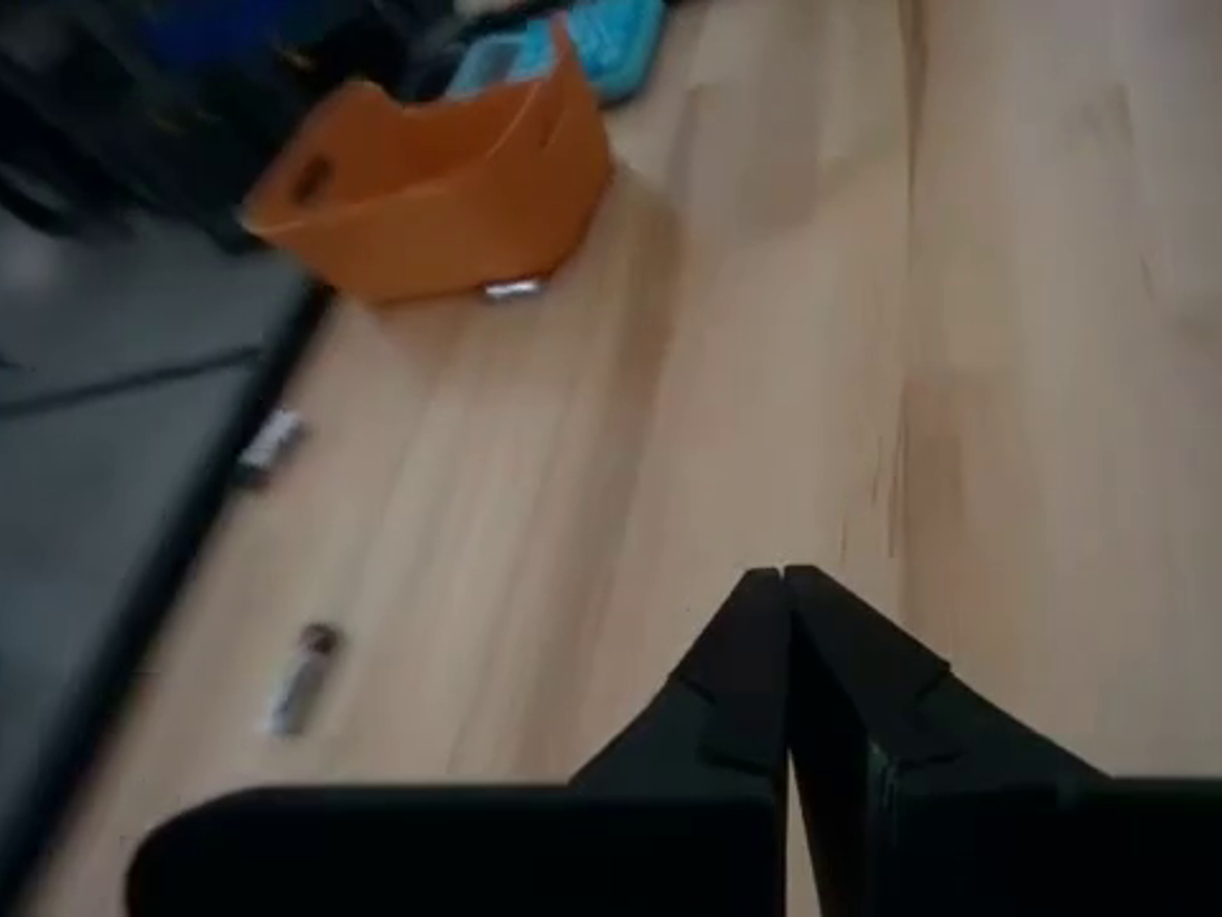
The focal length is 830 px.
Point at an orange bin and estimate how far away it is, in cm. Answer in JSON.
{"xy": [426, 199], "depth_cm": 41.6}
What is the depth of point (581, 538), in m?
0.343
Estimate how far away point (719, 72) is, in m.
0.505
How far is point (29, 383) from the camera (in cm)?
296.1
